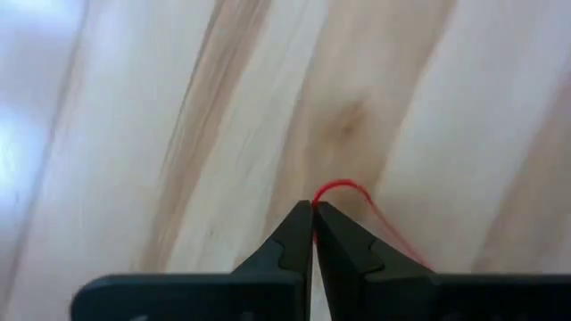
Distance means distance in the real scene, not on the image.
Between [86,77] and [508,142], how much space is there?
0.17m

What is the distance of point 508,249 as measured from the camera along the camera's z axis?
0.359 feet

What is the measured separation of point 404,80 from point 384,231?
5.9 cm

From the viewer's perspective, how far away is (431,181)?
0.362ft

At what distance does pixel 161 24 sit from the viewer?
0.12 meters

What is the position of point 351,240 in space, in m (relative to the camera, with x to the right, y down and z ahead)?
(0.016, 0.020, 0.073)

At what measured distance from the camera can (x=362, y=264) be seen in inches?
2.44

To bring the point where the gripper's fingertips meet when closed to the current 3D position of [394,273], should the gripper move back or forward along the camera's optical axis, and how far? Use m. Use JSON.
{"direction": "back", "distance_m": 0.052}

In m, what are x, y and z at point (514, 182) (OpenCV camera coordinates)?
(0.084, 0.007, 0.107)

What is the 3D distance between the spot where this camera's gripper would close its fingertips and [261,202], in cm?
2.3

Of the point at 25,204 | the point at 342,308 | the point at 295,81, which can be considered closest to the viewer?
the point at 342,308

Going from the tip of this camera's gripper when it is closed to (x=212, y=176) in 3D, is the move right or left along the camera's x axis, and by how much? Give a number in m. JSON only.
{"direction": "left", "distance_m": 0.041}

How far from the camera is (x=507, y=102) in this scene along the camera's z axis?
10.4 centimetres

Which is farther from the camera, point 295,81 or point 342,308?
point 295,81

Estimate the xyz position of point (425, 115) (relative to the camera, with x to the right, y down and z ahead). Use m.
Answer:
(0.052, -0.018, 0.108)

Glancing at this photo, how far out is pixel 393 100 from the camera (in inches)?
4.29

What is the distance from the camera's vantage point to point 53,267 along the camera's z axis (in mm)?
135

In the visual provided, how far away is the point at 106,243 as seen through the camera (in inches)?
5.12

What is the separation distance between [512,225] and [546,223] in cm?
1.2

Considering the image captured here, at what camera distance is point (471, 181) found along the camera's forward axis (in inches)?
4.27

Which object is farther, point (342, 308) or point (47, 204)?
point (47, 204)

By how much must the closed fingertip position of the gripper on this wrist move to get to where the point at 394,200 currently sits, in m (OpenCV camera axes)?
(0.032, -0.005, 0.003)

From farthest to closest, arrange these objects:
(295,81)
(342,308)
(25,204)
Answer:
(25,204) > (295,81) > (342,308)

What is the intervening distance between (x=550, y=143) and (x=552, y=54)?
3.1 cm

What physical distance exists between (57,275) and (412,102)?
0.575ft

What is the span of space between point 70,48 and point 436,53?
0.15 metres

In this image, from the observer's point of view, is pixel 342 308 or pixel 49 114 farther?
pixel 49 114
